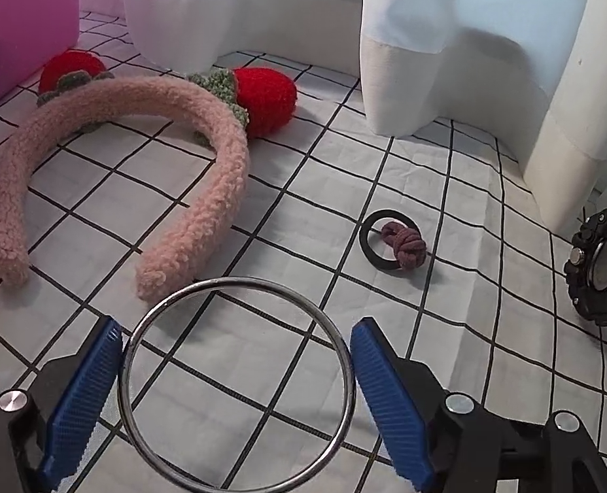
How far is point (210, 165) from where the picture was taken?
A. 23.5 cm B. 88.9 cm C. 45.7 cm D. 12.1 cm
A.
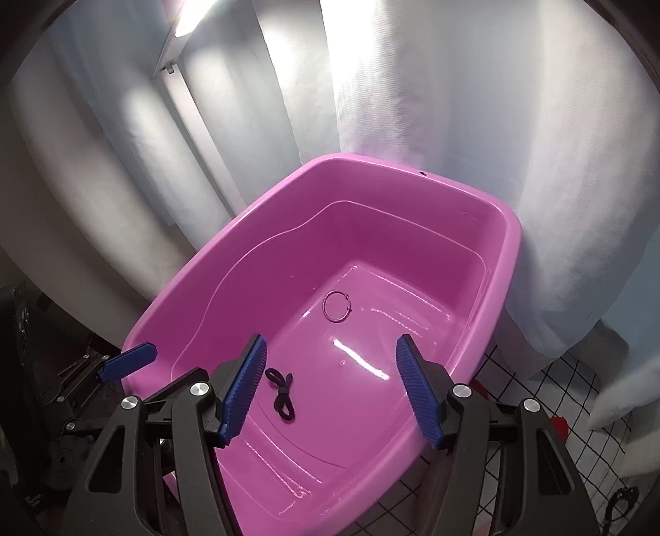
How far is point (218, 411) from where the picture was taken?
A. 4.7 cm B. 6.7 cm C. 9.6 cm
B.
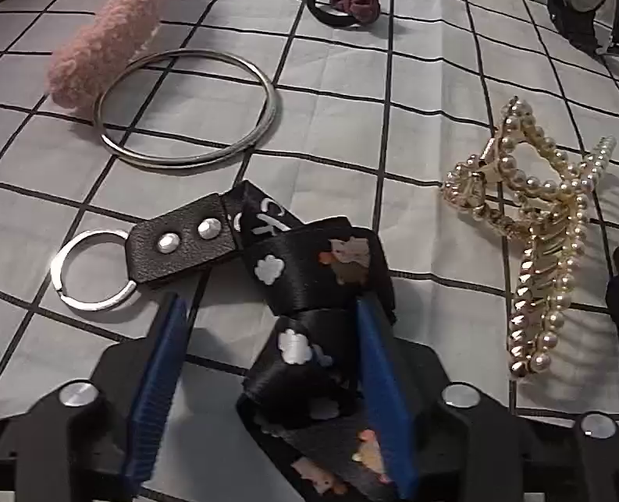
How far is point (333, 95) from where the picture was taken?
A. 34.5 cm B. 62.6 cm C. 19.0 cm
C.
